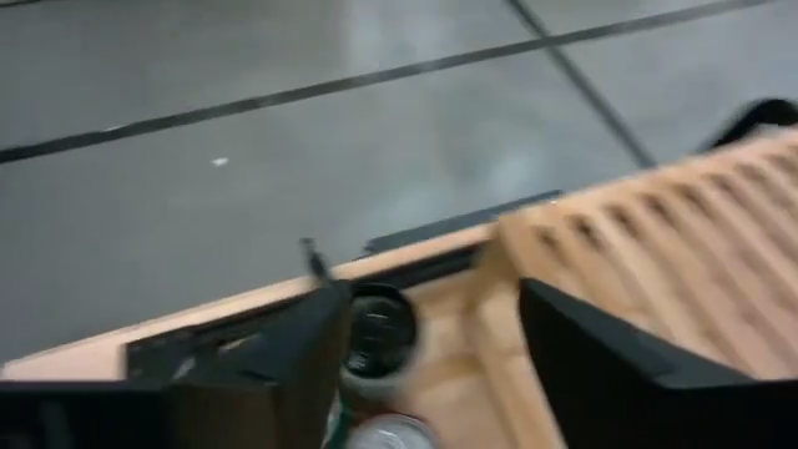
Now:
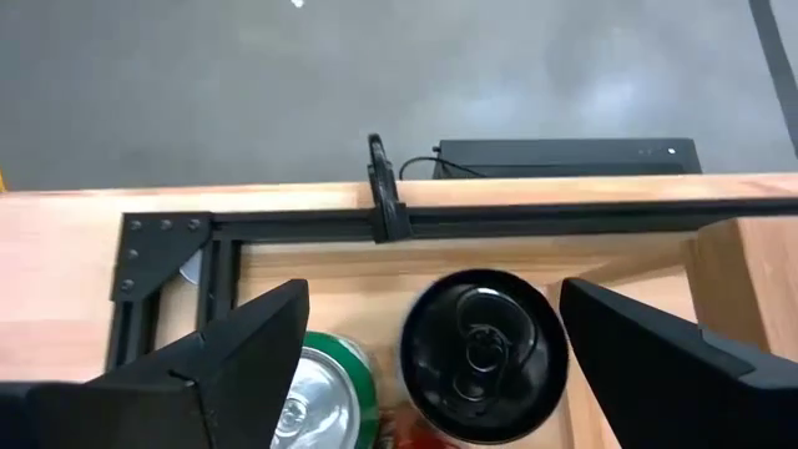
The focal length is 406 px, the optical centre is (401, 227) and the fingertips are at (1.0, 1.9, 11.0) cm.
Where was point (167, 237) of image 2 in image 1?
[163, 351]
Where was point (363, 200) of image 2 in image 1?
[311, 285]
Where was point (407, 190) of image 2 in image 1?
[344, 271]
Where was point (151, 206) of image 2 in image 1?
[145, 333]
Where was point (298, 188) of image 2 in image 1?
[257, 292]
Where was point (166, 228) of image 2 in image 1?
[161, 345]
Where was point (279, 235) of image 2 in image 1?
[249, 328]
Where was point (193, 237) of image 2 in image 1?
[183, 346]
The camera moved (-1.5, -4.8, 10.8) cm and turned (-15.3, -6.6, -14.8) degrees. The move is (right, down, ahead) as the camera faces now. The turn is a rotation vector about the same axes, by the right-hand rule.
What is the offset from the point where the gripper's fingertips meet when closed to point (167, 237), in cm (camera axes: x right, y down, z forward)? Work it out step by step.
Same point in image 1: (163, 351)
Lens distortion: small
Corrected for the turn = (163, 351) rotated by (15.3, 6.6, 14.8) degrees = (219, 183)
Shift in y = 183 − 237 = -54 px
Pixels from centre = 183 − 227 = -44 px
Depth = (focal length × move down − pixels from centre × move ahead) ÷ shift = (406 × (-4.8) − (-44) × 10.8) ÷ (-54) = (-1948.8 − (-475.2)) ÷ (-54) = -1473.6 ÷ (-54) = 27.3 cm
Right of the camera ≈ -15.9 cm
Down from the camera ≈ 0.7 cm
From the fingertips = (right, down, depth) − fingertips = (-15.9, 0.7, 27.3) − (1.0, 1.9, 11.0) = (-16.9, -1.2, 16.3) cm
Between the fingers? no
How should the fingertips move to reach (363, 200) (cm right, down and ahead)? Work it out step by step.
Same point in image 1: (311, 285)
Lens distortion: small
Corrected for the turn = (311, 285) rotated by (15.3, 6.6, 14.8) degrees = (361, 158)
Shift in y = 158 − 200 = -42 px
Pixels from centre = 158 − 227 = -69 px
Depth = (focal length × move down − pixels from centre × move ahead) ÷ shift = (406 × (-4.8) − (-69) × 10.8) ÷ (-42) = (-1948.8 − (-745.2)) ÷ (-42) = -1203.6 ÷ (-42) = 28.7 cm
Right of the camera = (x − centre x) × depth ÷ focal length = (363 − 401) × 28.7 ÷ 406 = -2.7 cm
Down from the camera = (y − centre y) × depth ÷ focal length = (200 − 227) × 28.7 ÷ 406 = -1.9 cm
From the fingertips = (right, down, depth) − fingertips = (-2.7, -1.9, 28.7) − (1.0, 1.9, 11.0) = (-3.7, -3.8, 17.7) cm
Between the fingers? no
